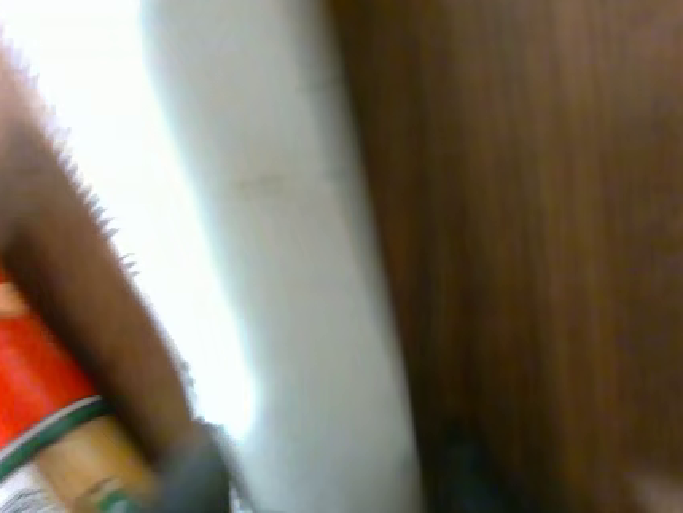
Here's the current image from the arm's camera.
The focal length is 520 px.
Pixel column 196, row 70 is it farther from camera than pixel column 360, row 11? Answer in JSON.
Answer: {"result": false}
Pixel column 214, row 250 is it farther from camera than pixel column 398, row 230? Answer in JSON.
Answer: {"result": false}
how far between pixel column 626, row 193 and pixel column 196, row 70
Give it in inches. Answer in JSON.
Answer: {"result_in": 2.8}
